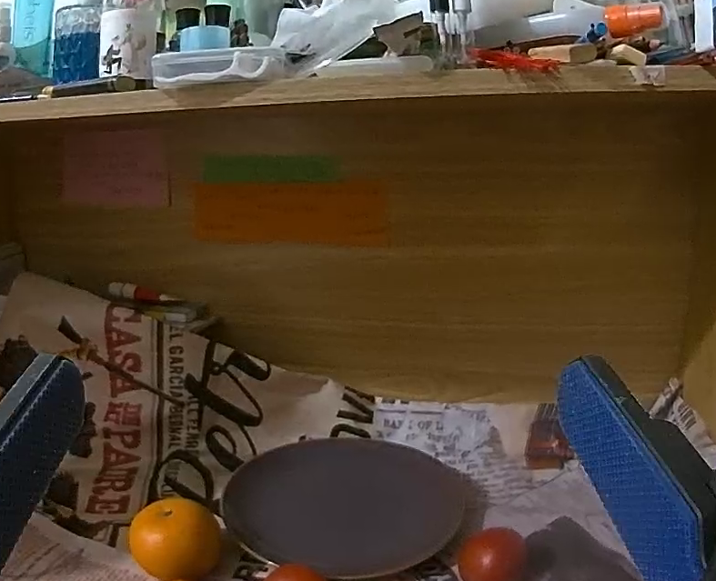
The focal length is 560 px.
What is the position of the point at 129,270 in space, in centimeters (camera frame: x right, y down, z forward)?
(-26.4, -1.8, 61.5)

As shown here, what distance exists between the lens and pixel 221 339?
2.016ft

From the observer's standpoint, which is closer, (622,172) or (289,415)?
(622,172)

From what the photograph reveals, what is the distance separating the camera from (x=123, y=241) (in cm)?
60.6

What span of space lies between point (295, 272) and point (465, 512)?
11.52 inches

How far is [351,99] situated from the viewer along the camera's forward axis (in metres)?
0.313

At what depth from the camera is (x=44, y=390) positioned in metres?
0.087

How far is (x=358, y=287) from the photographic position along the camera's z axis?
1.876ft

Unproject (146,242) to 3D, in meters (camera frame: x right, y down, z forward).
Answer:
(-0.239, -0.050, 0.602)

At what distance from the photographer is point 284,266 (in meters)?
0.580

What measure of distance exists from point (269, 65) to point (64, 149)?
407 millimetres

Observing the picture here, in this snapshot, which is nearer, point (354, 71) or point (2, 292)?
point (354, 71)

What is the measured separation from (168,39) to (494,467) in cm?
48.5

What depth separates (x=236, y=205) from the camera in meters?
0.570

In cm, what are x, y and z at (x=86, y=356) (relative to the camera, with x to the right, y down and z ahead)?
(-26.1, 7.2, 50.1)

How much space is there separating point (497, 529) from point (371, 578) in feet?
0.310

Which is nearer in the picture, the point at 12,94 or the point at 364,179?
the point at 12,94

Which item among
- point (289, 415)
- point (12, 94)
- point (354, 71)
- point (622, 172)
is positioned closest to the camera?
point (354, 71)

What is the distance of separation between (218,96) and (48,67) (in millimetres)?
283

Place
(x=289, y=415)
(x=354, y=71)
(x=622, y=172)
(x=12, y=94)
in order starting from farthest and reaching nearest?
(x=289, y=415), (x=622, y=172), (x=12, y=94), (x=354, y=71)

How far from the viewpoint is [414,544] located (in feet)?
1.295

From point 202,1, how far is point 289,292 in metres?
0.310

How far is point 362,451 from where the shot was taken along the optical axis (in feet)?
1.713
